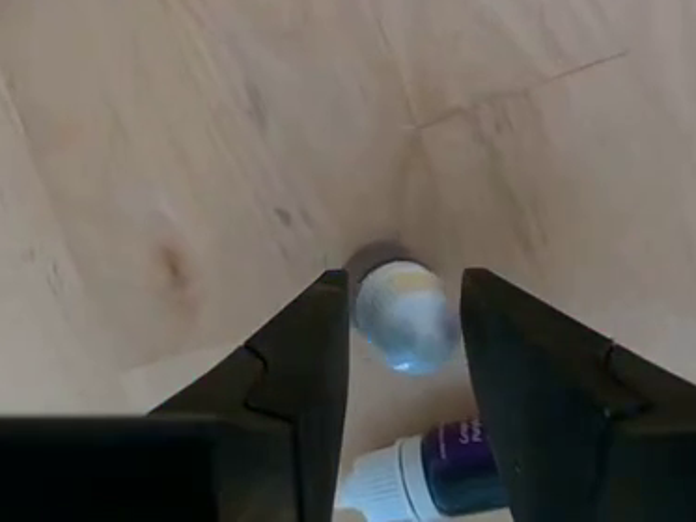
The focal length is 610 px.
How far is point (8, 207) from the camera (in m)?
0.154
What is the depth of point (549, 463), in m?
0.071
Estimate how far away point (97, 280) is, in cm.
15.2
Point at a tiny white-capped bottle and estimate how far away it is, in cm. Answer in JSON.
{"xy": [405, 323], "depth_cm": 11.9}
